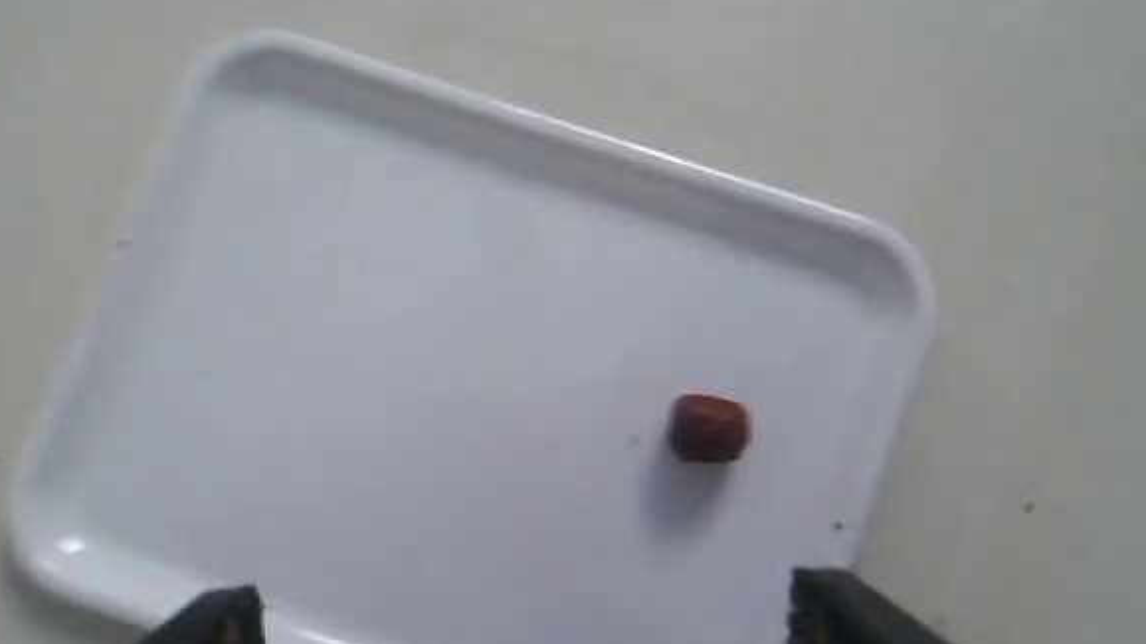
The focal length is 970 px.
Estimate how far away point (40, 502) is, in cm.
31.7
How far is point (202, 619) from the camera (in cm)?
10.6
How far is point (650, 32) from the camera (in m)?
0.333
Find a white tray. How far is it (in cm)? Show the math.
Location: (408, 314)
Endpoints: (111, 286), (853, 547)
Size in pixels = √((853 − 111)² + (547 − 286)²) = 787 px
Physical size ≈ 25.5 cm
Depth = focal length × physical size / size in pixels = 970 × 25.5 / 787 = 31.4 cm
